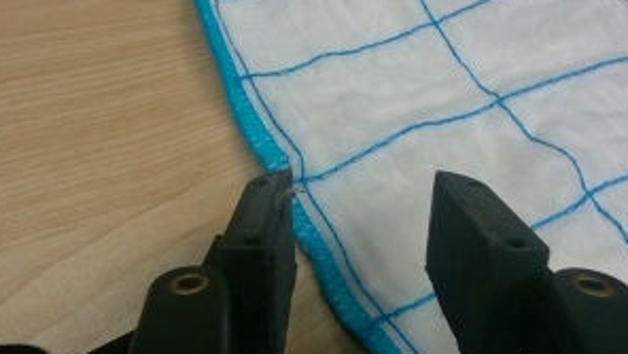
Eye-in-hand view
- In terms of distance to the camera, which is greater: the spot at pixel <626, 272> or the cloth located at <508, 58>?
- My answer is the cloth located at <508, 58>.
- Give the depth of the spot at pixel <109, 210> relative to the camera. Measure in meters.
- Depth: 0.129 meters.
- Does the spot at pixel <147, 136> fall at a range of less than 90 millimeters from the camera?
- no
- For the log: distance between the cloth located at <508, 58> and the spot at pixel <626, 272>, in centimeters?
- 9.5 centimeters or so.
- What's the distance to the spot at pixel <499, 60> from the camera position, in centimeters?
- Roughly 18.9 centimeters from the viewpoint.
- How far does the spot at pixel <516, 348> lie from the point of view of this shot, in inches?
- Roughly 2.9 inches.
